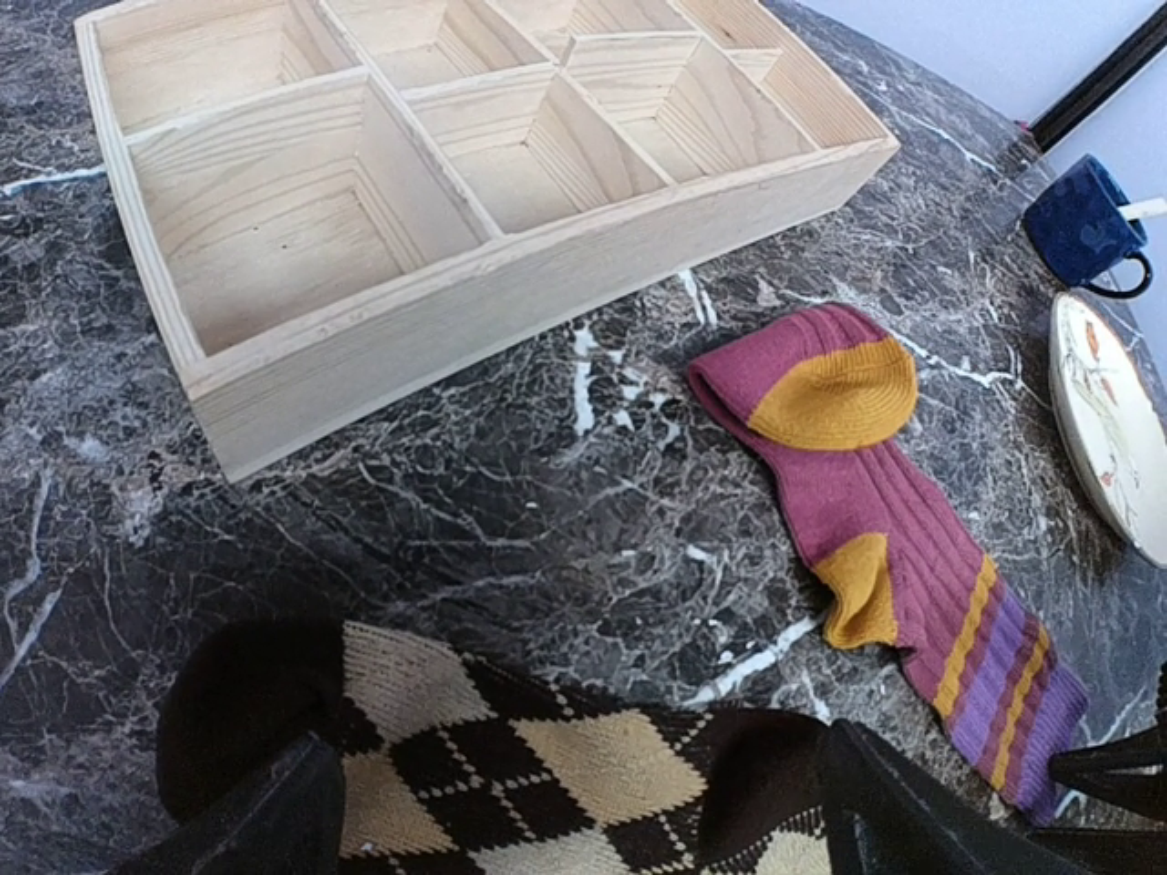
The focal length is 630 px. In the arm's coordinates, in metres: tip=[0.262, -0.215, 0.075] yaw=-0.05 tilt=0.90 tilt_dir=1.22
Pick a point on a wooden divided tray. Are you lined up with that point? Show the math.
Wooden divided tray: pixel (371, 192)
Where the gripper would land if it went straight down: (490, 745)
Error right in the picture ≈ -0.049 m
Error up in the picture ≈ 0.159 m
Picture right, in the arm's axes = (cos(yaw), sin(yaw)) = (cos(-0.05), sin(-0.05)) = (0.999, -0.050)
Picture up, in the arm's axes = (-sin(yaw), cos(yaw)) = (0.050, 0.999)
Move = error right × picture right + error up × picture up = -0.049 × (0.999, -0.050) + 0.159 × (0.050, 0.999) = (-0.041, 0.161) m
Goal = tip + move = (0.262, -0.215) + (-0.041, 0.161) = (0.221, -0.054) m
Distance to move = √((-0.041)² + 0.161²) = 0.166 m
Lined up (within 0.02 m)? 0.166 ≥ 0.02, so no
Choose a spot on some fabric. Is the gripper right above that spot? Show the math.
Fabric: pixel (877, 529)
Where the gripper would land if it went straight down: (490, 745)
Error right in the picture ≈ 0.140 m
Error up in the picture ≈ 0.066 m
Picture right, in the arm's axes = (cos(yaw), sin(yaw)) = (cos(-0.05), sin(-0.05)) = (0.999, -0.050)
Picture up, in the arm's axes = (-sin(yaw), cos(yaw)) = (0.050, 0.999)
Move = error right × picture right + error up × picture up = 0.140 × (0.999, -0.050) + 0.066 × (0.050, 0.999) = (0.143, 0.059) m
Goal = tip + move = (0.262, -0.215) + (0.143, 0.059) = (0.405, -0.156) m
Distance to move = √(0.143² + 0.059²) = 0.155 m
Lined up (within 0.02 m)? 0.155 ≥ 0.02, so no
